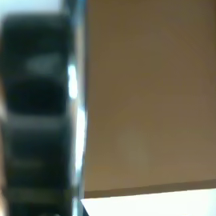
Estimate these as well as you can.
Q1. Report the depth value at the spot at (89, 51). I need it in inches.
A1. Depth: 36.4 in.

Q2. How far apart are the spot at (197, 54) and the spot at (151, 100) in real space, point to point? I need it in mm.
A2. That's roughly 212 mm.

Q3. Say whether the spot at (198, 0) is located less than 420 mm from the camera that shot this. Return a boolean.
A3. False

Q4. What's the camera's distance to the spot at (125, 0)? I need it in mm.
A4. Close to 926 mm.

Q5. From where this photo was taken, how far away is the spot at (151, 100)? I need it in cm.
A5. Around 94.9 cm.

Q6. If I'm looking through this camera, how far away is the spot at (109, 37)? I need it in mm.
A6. It's 927 mm away.

